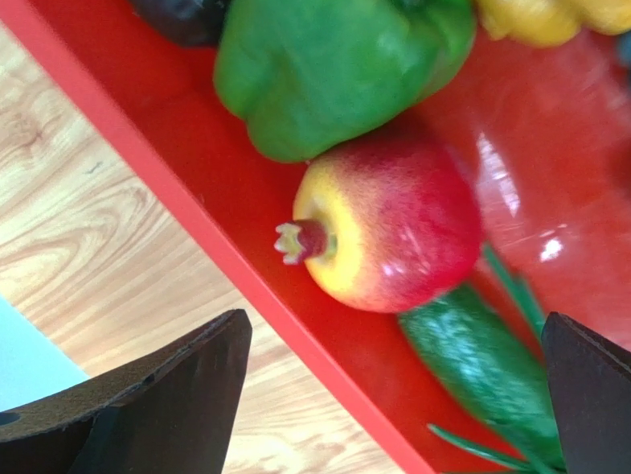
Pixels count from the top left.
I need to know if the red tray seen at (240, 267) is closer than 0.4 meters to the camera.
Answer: Yep
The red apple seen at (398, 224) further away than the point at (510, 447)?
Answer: Nope
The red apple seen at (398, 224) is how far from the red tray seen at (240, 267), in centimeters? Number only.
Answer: 6.2
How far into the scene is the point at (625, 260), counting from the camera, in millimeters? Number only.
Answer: 231
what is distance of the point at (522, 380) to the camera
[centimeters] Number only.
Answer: 24.0
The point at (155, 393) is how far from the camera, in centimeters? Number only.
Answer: 9.6
